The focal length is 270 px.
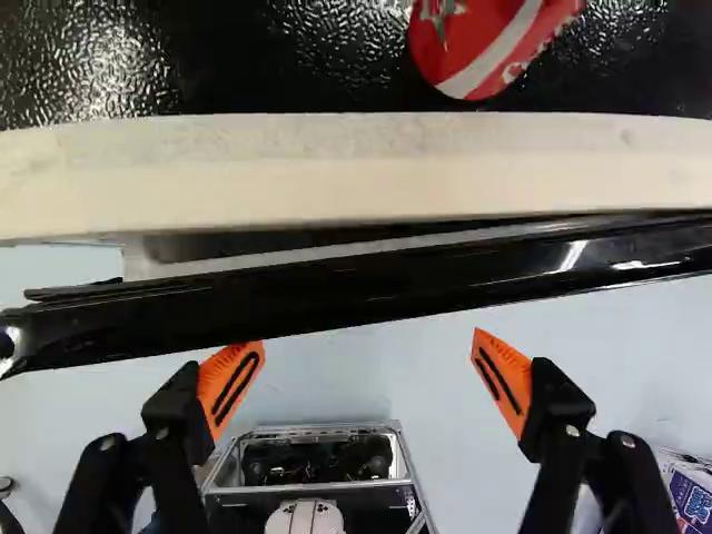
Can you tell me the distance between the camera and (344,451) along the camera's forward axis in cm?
87.5

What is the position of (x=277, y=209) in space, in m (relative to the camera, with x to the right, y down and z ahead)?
(-0.042, -0.032, 0.124)

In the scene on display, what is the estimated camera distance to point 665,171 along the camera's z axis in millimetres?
141

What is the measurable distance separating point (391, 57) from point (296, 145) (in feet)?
0.202

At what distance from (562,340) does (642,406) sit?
515 mm

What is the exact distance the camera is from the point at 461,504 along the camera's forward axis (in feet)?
3.421

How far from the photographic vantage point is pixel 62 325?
0.408ft

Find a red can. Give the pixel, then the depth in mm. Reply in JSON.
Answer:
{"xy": [490, 49], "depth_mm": 93}

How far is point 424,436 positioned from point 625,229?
106.3 cm

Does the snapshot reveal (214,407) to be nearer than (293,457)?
Yes

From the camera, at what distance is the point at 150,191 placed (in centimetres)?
11.9

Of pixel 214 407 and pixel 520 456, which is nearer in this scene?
pixel 214 407

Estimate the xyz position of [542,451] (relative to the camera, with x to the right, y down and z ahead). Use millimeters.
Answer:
(73, 72, 110)

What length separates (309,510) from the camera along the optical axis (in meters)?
0.572

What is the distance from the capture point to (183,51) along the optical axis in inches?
4.57

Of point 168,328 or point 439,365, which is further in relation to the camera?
point 439,365

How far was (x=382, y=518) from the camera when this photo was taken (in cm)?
63.5

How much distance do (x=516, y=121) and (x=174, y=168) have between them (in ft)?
0.540
